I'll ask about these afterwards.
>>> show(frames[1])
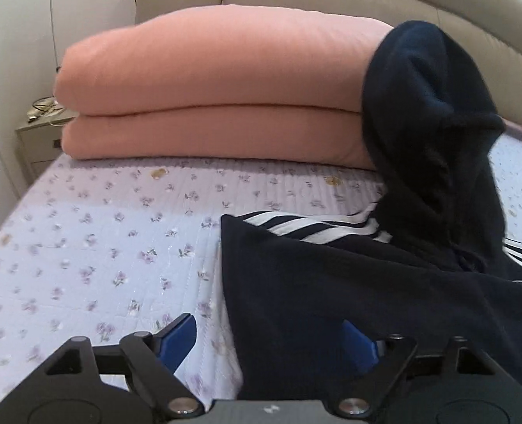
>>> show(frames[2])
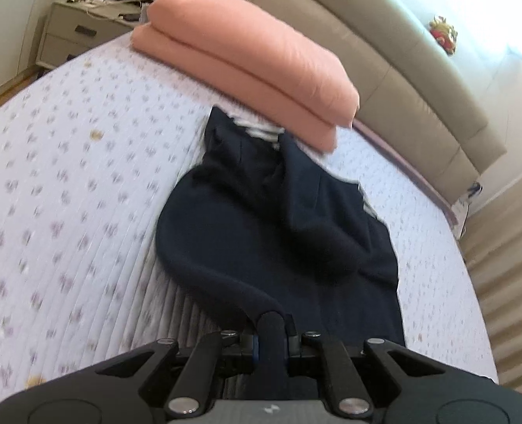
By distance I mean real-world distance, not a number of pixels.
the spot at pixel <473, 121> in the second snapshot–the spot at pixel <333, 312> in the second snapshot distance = 1516 millimetres
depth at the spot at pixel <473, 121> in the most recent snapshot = 1259 millimetres
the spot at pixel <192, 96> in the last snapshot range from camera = 581 millimetres
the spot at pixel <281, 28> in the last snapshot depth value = 656 millimetres
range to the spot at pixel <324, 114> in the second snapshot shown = 712 millimetres
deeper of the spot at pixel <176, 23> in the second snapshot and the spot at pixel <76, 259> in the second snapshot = the spot at pixel <176, 23> in the second snapshot
